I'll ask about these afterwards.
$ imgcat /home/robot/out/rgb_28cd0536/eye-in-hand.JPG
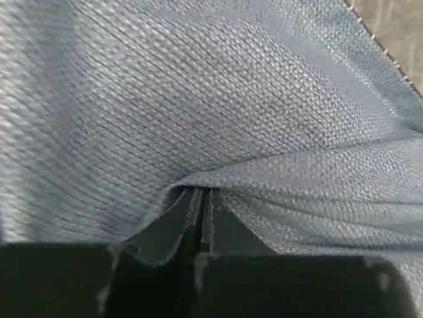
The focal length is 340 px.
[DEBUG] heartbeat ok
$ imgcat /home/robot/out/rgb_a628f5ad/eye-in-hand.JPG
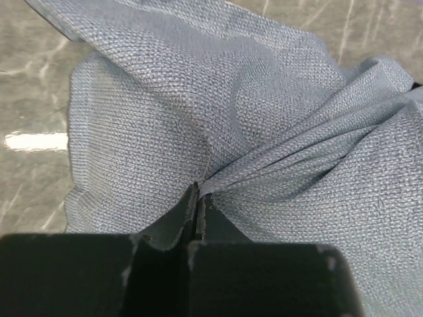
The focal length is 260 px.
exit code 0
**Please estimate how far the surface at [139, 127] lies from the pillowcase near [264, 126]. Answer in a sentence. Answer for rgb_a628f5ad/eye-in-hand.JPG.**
The real-world distance between the surface at [139, 127] and the pillowcase near [264, 126] is approximately 9.0 cm.

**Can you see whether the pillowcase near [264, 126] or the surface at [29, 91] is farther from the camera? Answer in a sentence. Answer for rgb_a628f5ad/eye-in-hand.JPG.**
Between the pillowcase near [264, 126] and the surface at [29, 91], the one lying at greater depth is the surface at [29, 91].

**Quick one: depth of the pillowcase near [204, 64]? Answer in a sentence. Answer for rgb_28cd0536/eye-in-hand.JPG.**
The estimated depth of the pillowcase near [204, 64] from the camera is 13.3 cm.

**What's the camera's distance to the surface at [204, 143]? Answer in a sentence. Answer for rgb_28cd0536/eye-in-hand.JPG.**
From the lens, the surface at [204, 143] is about 13.8 cm away.

